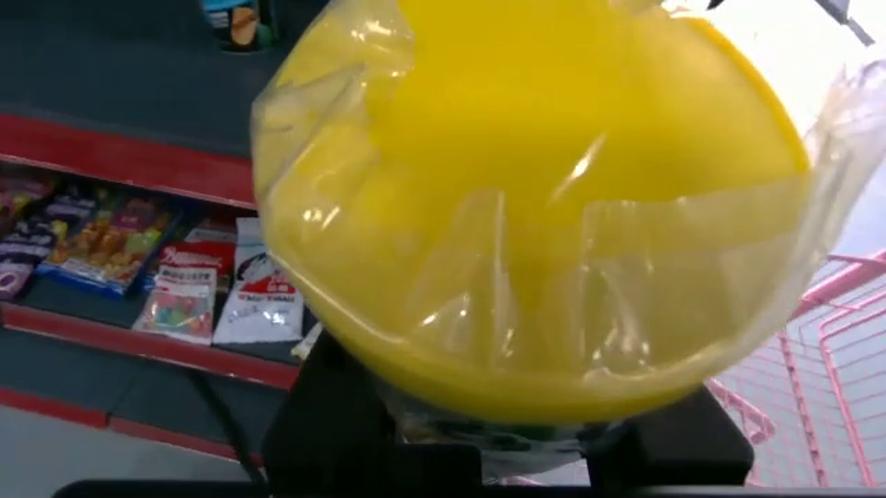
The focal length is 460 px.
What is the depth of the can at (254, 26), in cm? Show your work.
Physical size ≈ 6.4 cm
Opposite edges: (211, 26), (278, 26)
Size in pixels = 278 - 211 = 67 px
Distance = focal length · physical size / size in pixels = 460 · 6.4 / 67 = 43.9 cm
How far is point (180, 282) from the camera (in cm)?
74.0
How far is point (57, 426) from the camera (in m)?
1.045
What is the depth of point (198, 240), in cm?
79.1
